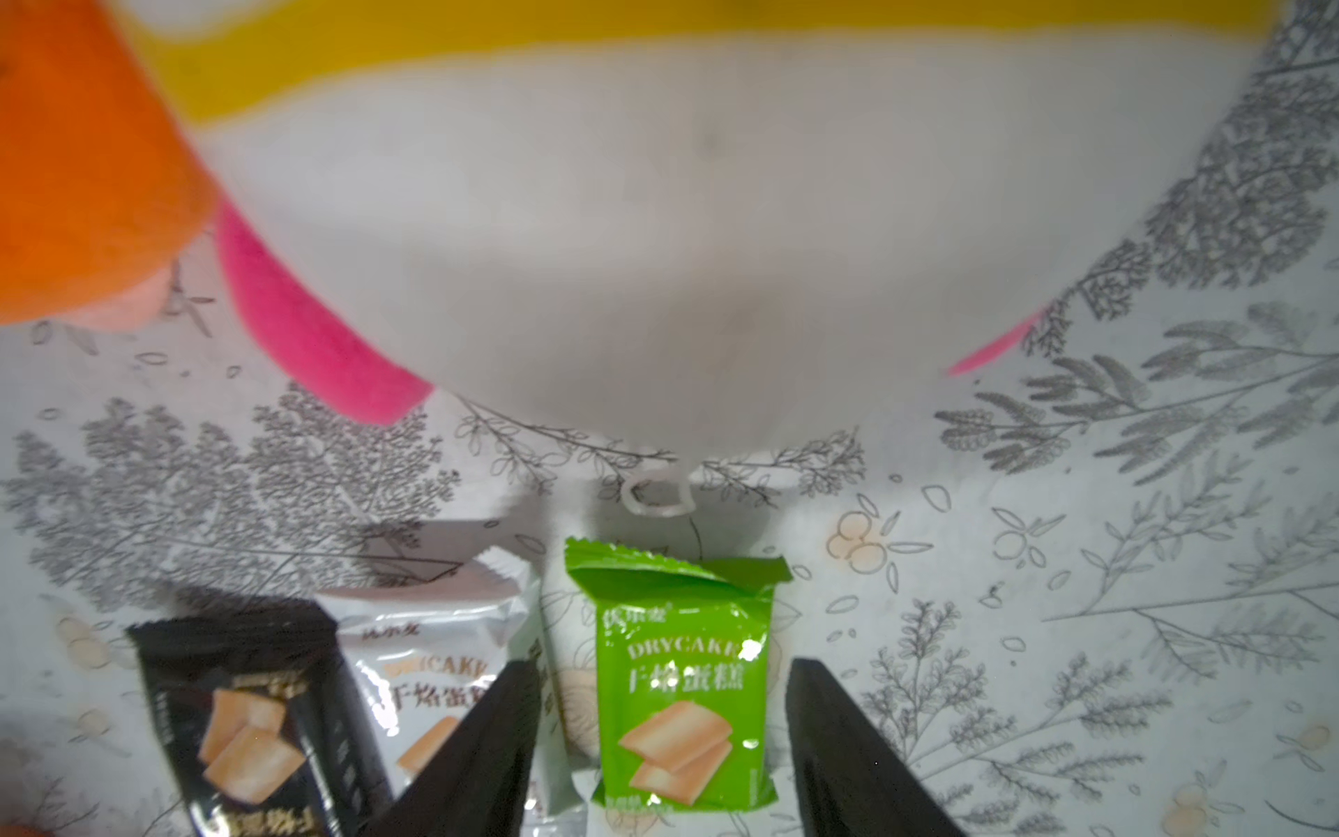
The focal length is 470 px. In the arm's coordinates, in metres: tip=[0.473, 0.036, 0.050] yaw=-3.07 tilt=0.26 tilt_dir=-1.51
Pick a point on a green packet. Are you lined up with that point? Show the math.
Green packet: pixel (682, 680)
Spot straight below the gripper: (665, 631)
Offset right in the picture: about 0.004 m
Offset up in the picture: about -0.013 m
Picture right, in the arm's axes = (cos(yaw), sin(yaw)) = (cos(-3.07), sin(-3.07)) = (-0.997, -0.072)
Picture up, in the arm's axes = (-sin(yaw), cos(yaw)) = (0.072, -0.997)
Move = offset right * picture right + offset up * picture up = 0.004 * (-0.997, -0.072) + (-0.013) * (0.072, -0.997) = (-0.005, 0.013) m
Goal = tip + move = (0.473, 0.036) + (-0.005, 0.013) = (0.468, 0.049) m
Length of the move = sqrt((-0.005)^2 + 0.013^2) = 0.014 m
Lined up (within 0.02 m)? 0.014 < 0.02, so yes
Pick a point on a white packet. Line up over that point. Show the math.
White packet: pixel (435, 653)
Spot straight below the gripper: (665, 631)
Offset right in the picture: about -0.056 m
Offset up in the picture: about -0.006 m
Picture right, in the arm's axes = (cos(yaw), sin(yaw)) = (cos(-3.07), sin(-3.07)) = (-0.997, -0.072)
Picture up, in the arm's axes = (-sin(yaw), cos(yaw)) = (0.072, -0.997)
Move = offset right * picture right + offset up * picture up = -0.056 * (-0.997, -0.072) + (-0.006) * (0.072, -0.997) = (0.055, 0.010) m
Goal = tip + move = (0.473, 0.036) + (0.055, 0.010) = (0.528, 0.046) m
Length of the move = sqrt(0.055^2 + 0.010^2) = 0.056 m
Already lined up (within 0.02 m)? 0.056 >= 0.02, so no
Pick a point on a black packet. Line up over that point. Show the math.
Black packet: pixel (239, 725)
Spot straight below the gripper: (665, 631)
Offset right in the picture: about -0.110 m
Offset up in the picture: about -0.029 m
Picture right, in the arm's axes = (cos(yaw), sin(yaw)) = (cos(-3.07), sin(-3.07)) = (-0.997, -0.072)
Picture up, in the arm's axes = (-sin(yaw), cos(yaw)) = (0.072, -0.997)
Move = offset right * picture right + offset up * picture up = -0.110 * (-0.997, -0.072) + (-0.029) * (0.072, -0.997) = (0.108, 0.037) m
Goal = tip + move = (0.473, 0.036) + (0.108, 0.037) = (0.581, 0.073) m
Length of the move = sqrt(0.108^2 + 0.037^2) = 0.114 m
Already lined up (within 0.02 m)? 0.114 >= 0.02, so no
